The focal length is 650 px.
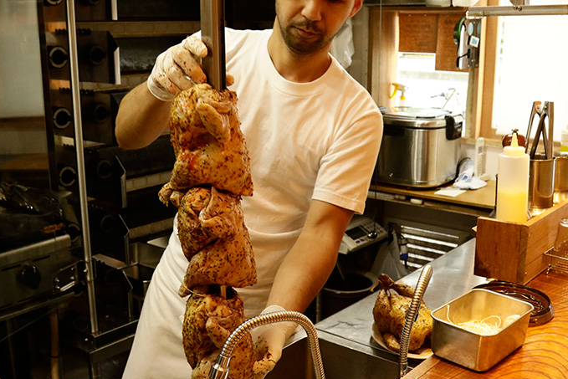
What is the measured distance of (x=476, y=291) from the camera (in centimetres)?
160

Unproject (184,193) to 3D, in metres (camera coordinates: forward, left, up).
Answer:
(1.16, 0.18, -0.01)

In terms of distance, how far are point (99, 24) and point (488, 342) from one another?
2564 mm

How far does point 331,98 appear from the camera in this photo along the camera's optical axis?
198cm

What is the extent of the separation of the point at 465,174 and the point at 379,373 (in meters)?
2.53

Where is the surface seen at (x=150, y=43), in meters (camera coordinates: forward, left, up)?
(3.18, 0.66, 0.72)

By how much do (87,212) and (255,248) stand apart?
900 mm

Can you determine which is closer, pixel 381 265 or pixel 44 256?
pixel 44 256

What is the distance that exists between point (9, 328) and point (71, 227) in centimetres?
43

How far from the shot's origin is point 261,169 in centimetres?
194

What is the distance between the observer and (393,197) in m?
4.04

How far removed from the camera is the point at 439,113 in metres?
3.99

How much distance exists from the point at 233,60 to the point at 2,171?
0.97 meters

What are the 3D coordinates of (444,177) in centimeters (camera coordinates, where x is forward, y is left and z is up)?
(405, -100, 7)

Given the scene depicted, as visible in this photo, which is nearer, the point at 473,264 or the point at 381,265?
the point at 473,264

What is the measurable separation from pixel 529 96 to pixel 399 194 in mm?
997

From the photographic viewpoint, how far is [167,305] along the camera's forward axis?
1985 millimetres

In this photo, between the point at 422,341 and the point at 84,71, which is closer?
the point at 422,341

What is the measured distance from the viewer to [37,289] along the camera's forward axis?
246 centimetres

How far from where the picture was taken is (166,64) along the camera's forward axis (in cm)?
131

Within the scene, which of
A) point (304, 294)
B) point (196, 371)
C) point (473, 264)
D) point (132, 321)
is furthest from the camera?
point (132, 321)

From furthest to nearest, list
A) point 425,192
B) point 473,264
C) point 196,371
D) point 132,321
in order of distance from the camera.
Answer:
point 425,192, point 132,321, point 473,264, point 196,371

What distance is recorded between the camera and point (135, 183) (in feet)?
11.1
